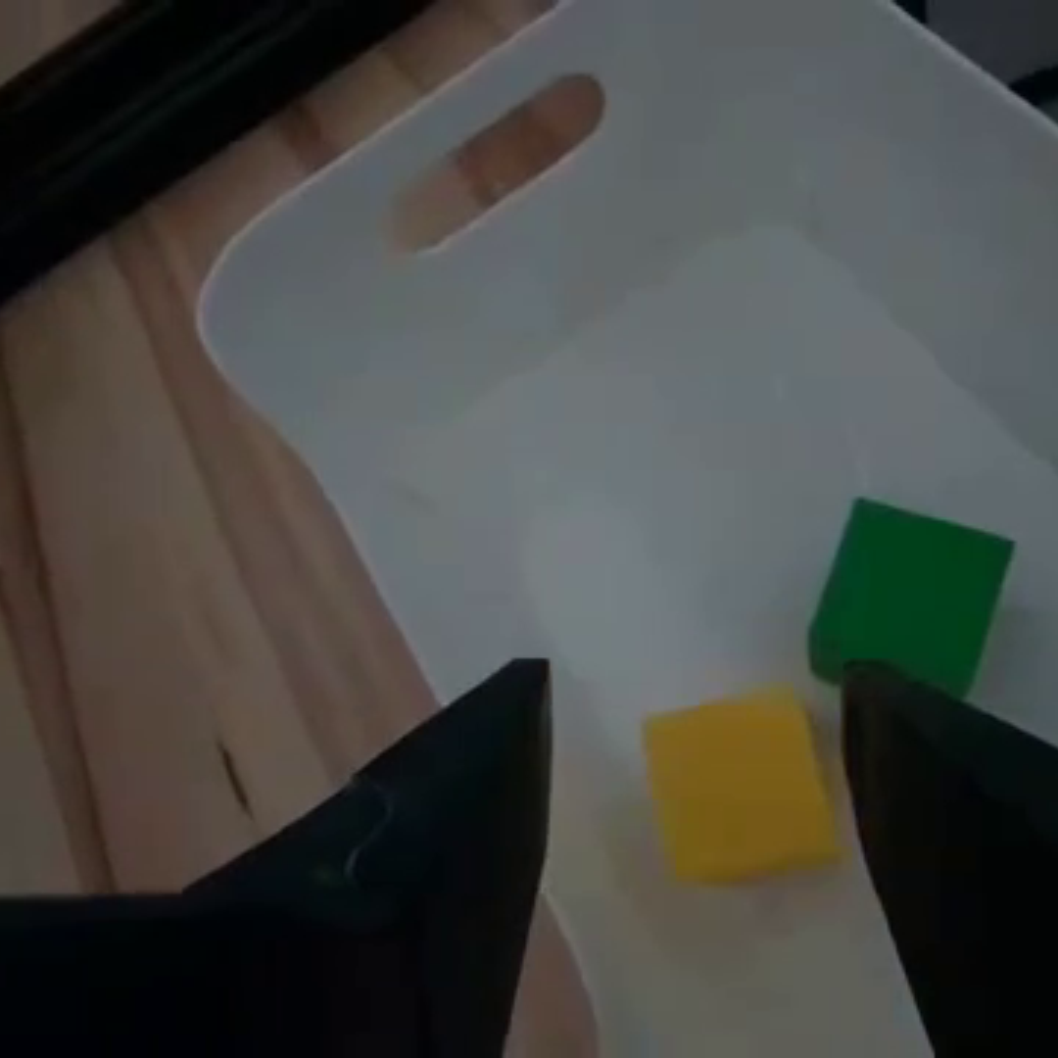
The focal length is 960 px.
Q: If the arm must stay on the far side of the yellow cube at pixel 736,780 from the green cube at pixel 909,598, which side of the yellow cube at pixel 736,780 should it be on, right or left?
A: Left
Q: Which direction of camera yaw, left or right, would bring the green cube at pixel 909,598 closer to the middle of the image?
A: Right
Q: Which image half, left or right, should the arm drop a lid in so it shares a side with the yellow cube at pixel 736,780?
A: Right
